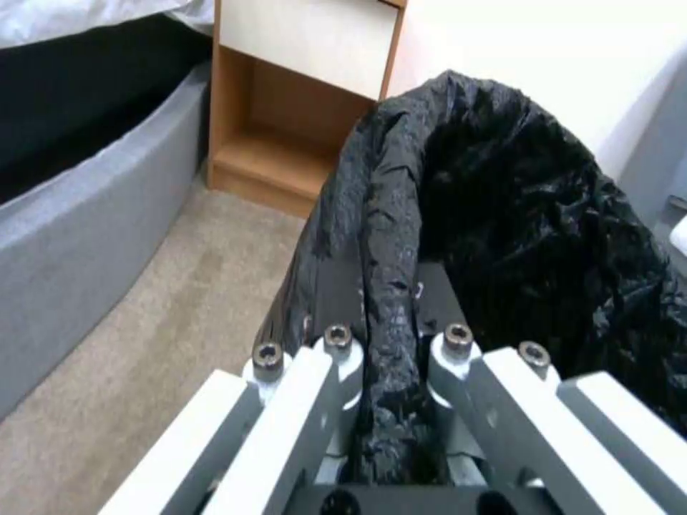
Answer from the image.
the spot at column 427, row 273 camera range:
11.4 centimetres
camera distance difference the spot at column 474, row 38 vs the spot at column 23, row 124:
59.2 centimetres
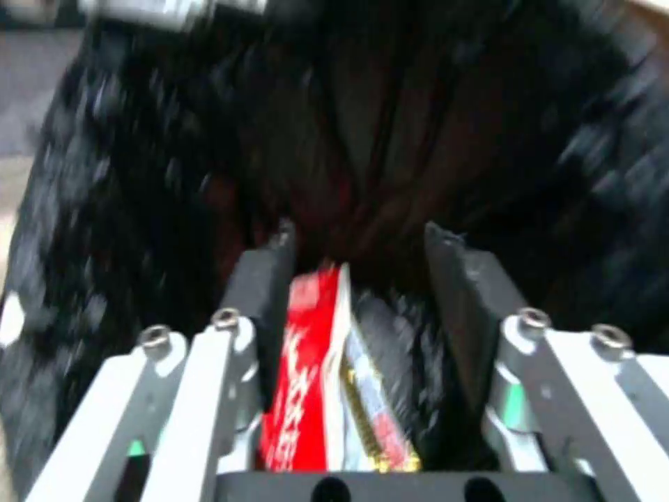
the spot at column 351, row 284 camera range:
35.0 centimetres
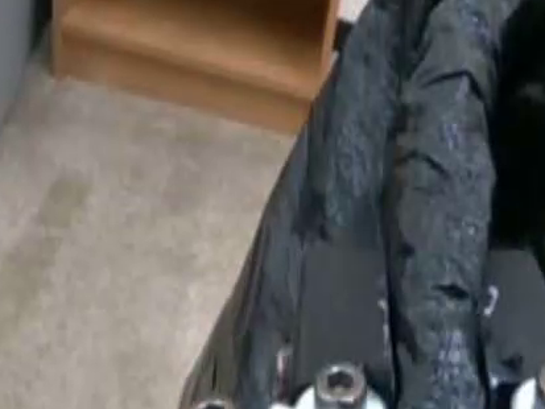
the spot at column 192, row 269 camera range:
74.8 centimetres
